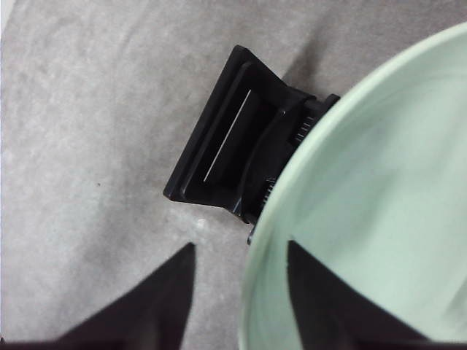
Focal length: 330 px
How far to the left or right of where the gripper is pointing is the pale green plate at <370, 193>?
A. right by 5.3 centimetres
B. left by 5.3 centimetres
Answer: A. right by 5.3 centimetres
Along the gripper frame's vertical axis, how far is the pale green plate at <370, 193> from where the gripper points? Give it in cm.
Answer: up by 1.5 centimetres
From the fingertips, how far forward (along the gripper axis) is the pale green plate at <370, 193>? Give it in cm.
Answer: 2.0 centimetres
